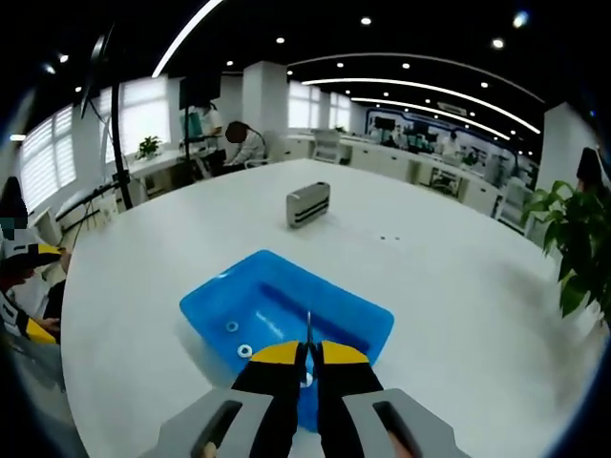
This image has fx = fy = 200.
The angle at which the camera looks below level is 29 degrees.
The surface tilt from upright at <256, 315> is 89 degrees.
